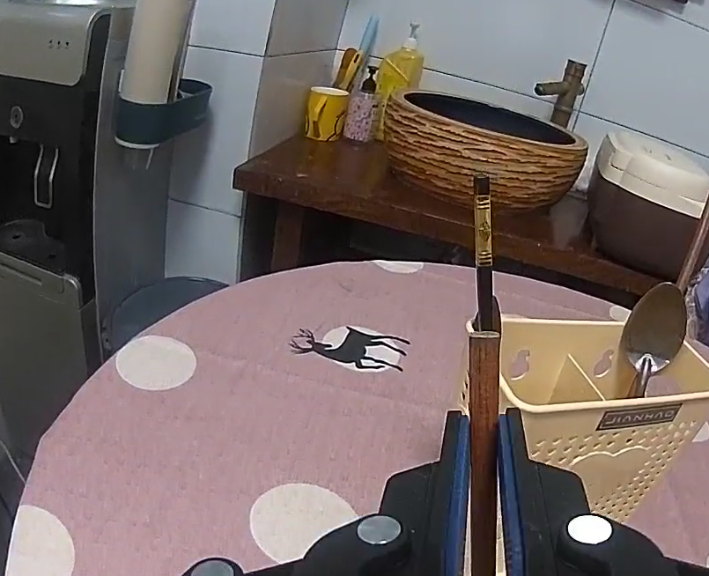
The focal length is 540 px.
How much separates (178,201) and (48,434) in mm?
743

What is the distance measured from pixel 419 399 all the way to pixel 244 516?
0.612 ft

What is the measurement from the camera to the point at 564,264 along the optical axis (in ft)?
2.650

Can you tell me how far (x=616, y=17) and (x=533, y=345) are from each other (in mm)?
1075

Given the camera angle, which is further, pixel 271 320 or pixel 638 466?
pixel 271 320

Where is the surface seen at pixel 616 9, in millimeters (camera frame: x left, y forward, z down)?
(-553, 992, -638)

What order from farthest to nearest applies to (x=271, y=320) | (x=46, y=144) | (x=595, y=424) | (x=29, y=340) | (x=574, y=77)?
(x=574, y=77), (x=29, y=340), (x=46, y=144), (x=271, y=320), (x=595, y=424)

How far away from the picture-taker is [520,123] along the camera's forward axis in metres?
1.076

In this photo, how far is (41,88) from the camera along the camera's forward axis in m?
0.663

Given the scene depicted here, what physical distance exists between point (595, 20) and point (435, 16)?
0.366 m

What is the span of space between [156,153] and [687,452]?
0.926 metres

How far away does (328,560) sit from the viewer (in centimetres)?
7.4

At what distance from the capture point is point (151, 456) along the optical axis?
0.344 m

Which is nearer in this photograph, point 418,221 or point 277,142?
point 418,221

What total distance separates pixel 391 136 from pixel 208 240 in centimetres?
40.7

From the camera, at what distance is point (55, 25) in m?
0.614

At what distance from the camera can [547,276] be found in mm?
865

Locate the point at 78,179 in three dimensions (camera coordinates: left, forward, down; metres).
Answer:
(0.425, 0.729, -0.157)

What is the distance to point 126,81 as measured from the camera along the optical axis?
0.700 metres

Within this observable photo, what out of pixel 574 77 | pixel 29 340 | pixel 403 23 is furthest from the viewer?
pixel 403 23

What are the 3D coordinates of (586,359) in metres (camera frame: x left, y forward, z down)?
(-0.133, 0.291, 0.042)

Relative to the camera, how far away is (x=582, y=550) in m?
0.067

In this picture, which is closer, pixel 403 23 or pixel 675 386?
pixel 675 386
